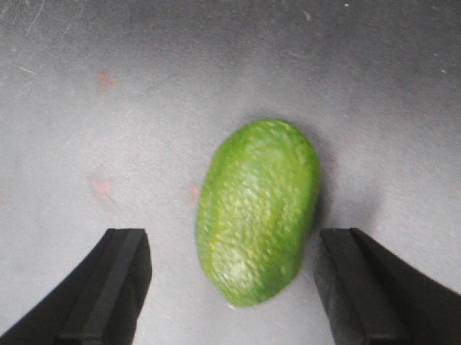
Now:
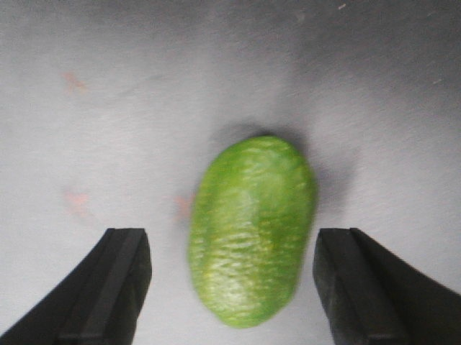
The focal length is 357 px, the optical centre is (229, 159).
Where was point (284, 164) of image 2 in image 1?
[285, 141]
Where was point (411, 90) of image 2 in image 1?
[414, 77]
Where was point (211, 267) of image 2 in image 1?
[214, 239]
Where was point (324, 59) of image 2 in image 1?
[328, 52]
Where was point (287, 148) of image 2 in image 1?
[289, 128]
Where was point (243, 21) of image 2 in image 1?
[253, 21]
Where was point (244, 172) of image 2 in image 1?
[248, 149]
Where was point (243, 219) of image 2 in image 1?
[244, 190]
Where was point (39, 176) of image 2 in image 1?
[71, 164]
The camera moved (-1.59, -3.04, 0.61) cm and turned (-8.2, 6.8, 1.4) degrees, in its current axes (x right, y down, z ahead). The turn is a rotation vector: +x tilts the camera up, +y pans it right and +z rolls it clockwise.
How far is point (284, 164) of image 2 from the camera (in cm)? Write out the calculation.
Match in image 1: (285, 141)
Lens distortion: small
Without the rotation = (285, 141) rotated by (8.2, -6.8, -1.4) degrees = (242, 89)
Shift in y = 89 - 164 = -75 px
Pixels from centre = 89 - 159 = -70 px
Depth = (focal length * move down - pixels from centre * move ahead) / shift = (357 * (-3.04) - (-70) * 0.61) / (-75) = (-1085.28 - (-42.7)) / (-75) = -1042.58 / (-75) = 13.9 cm
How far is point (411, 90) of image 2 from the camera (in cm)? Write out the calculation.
Match in image 1: (414, 77)
Lens distortion: small
Without the rotation = (414, 77) rotated by (8.2, -6.8, -1.4) degrees = (367, 23)
Shift in y = 23 - 90 = -67 px
Pixels from centre = 23 - 159 = -136 px
Depth = (focal length * move down - pixels from centre * move ahead) / shift = (357 * (-3.04) - (-136) * 0.61) / (-67) = (-1085.28 - (-82.96)) / (-67) = -1002.32 / (-67) = 15.0 cm
